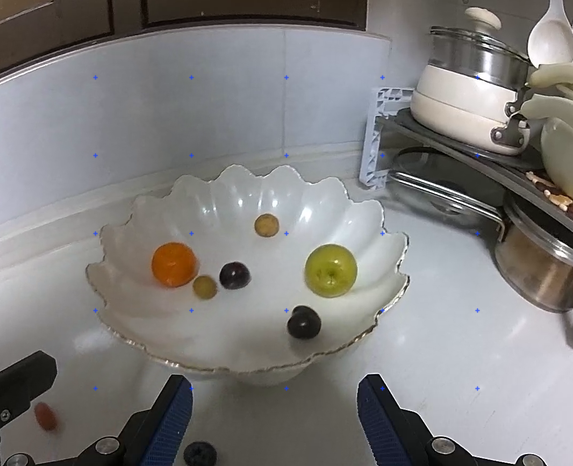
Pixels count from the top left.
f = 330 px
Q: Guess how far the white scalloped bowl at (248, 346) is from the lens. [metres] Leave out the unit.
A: 0.258
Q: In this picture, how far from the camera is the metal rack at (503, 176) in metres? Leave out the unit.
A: 0.302
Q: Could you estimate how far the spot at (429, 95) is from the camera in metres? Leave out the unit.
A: 0.371
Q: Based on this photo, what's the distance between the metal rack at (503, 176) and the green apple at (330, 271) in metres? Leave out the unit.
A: 0.223
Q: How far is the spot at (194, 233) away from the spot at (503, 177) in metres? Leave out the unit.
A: 0.351
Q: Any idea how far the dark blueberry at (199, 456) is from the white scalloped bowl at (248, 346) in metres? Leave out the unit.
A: 0.102
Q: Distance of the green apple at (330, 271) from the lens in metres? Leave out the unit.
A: 0.286
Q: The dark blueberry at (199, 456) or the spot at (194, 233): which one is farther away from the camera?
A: spot at (194, 233)
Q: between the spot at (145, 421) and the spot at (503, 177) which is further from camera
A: spot at (503, 177)
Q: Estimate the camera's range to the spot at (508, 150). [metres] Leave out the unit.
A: 0.332
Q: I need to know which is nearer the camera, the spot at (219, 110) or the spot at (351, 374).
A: spot at (351, 374)
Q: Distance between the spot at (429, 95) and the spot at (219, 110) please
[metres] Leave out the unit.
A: 0.270
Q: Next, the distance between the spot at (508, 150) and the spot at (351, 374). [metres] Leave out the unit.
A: 0.325
